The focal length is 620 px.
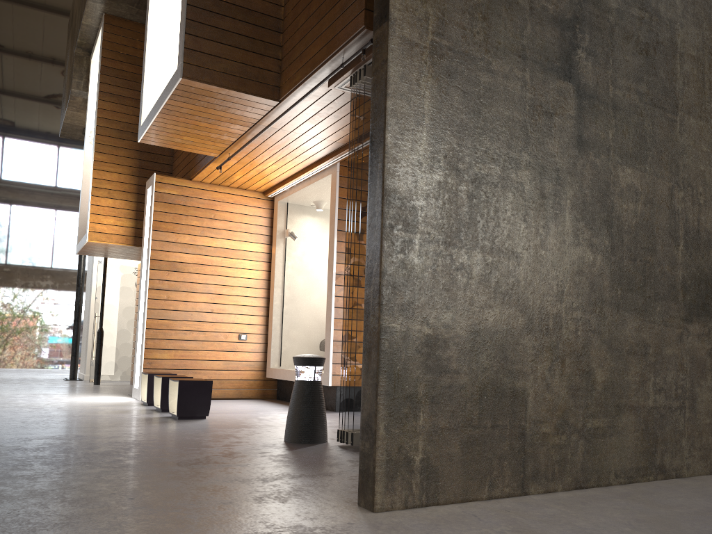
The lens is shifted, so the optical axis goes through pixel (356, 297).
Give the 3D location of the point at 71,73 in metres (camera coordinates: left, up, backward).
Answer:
(5.10, 4.02, -11.02)

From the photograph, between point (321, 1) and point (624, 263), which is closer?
point (624, 263)

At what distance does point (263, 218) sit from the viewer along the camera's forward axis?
917 centimetres

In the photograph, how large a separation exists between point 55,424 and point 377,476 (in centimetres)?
384

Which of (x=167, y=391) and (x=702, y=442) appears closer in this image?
(x=702, y=442)

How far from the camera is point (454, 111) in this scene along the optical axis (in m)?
3.15

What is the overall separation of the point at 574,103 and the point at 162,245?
20.5 feet

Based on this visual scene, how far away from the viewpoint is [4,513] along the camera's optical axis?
8.41 ft

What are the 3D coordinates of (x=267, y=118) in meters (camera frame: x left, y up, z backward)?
(0.90, 1.82, -6.26)

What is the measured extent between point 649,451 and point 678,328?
821 mm

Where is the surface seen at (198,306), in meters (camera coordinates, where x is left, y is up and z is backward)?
(2.20, -0.13, -8.61)

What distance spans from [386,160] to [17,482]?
97.2 inches

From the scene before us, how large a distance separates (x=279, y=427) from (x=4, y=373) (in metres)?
10.8

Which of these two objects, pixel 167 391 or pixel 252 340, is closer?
pixel 167 391

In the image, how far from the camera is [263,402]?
27.7 feet

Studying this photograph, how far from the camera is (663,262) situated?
12.9 ft

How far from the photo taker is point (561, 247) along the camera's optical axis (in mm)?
3469

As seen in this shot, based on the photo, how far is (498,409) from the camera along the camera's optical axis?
3.17 m

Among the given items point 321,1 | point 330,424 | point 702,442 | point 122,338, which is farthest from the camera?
point 122,338

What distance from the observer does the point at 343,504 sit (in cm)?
291

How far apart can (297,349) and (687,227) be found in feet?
19.8

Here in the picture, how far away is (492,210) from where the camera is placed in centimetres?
323

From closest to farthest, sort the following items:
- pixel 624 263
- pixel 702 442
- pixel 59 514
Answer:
pixel 59 514 < pixel 624 263 < pixel 702 442
